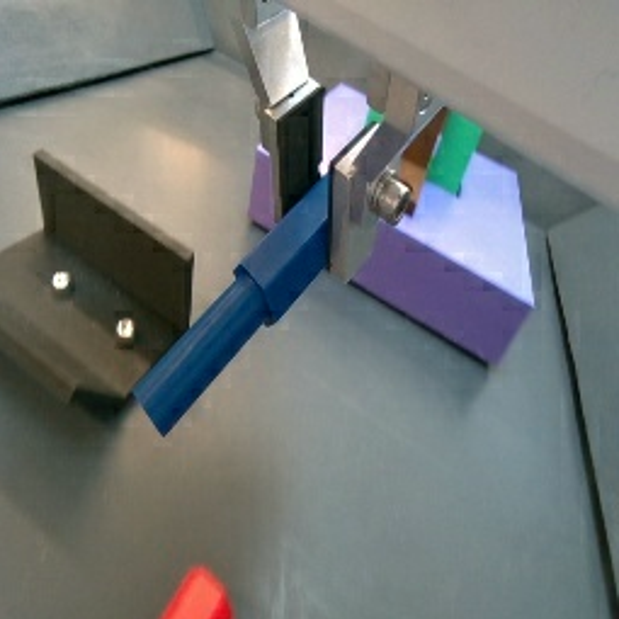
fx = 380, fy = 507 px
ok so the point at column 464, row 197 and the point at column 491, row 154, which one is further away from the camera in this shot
The point at column 491, row 154.
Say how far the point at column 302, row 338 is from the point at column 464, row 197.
About 20.3 cm.
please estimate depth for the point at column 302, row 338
About 27.4 cm.
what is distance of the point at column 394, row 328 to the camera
About 30.9 cm.
